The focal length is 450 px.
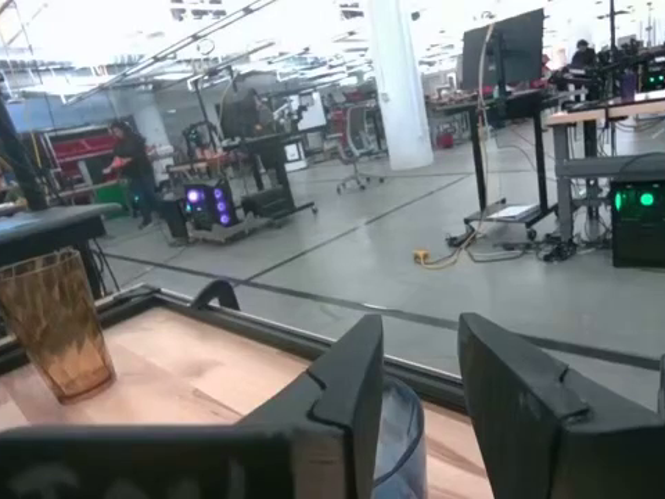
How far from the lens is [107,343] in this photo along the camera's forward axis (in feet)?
2.22

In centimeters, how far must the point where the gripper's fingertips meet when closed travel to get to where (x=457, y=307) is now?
233.1

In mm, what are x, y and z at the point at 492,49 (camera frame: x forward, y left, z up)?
(2788, -1035, 1293)

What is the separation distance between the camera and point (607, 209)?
2663 mm

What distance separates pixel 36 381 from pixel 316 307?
2.13m

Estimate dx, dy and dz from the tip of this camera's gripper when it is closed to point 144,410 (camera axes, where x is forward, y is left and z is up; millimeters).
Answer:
(368, 212, -147)

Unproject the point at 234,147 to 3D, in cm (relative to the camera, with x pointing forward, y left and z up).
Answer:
(458.6, 96.1, 101.9)

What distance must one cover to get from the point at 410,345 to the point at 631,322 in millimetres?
978

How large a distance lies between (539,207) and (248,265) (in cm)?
227.4

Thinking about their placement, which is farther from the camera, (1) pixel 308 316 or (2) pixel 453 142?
(2) pixel 453 142

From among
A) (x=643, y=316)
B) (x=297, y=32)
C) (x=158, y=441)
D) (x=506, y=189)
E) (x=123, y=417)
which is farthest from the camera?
(x=297, y=32)

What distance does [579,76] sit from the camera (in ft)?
8.62

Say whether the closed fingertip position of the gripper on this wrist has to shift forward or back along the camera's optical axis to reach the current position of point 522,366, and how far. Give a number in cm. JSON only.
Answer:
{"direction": "back", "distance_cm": 3.5}

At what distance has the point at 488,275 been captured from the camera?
2.62 metres

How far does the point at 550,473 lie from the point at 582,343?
2.04m

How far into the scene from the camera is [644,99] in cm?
221.5

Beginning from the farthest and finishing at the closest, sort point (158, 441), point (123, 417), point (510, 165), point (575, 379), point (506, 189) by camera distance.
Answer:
point (510, 165) → point (506, 189) → point (123, 417) → point (575, 379) → point (158, 441)

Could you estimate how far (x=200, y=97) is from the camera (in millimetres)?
4784

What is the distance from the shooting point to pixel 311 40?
5094 millimetres

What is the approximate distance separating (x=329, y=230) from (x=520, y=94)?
208.5cm

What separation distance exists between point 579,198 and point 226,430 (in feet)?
9.90

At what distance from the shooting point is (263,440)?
35 mm

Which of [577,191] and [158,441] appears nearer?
[158,441]

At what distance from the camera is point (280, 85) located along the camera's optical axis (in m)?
5.13

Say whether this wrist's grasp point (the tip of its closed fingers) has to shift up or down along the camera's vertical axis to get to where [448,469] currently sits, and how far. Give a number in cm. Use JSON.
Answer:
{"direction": "down", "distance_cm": 13.7}

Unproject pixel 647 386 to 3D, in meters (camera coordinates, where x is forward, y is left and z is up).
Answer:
(1.463, -1.112, -0.482)

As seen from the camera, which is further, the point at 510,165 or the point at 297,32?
the point at 297,32
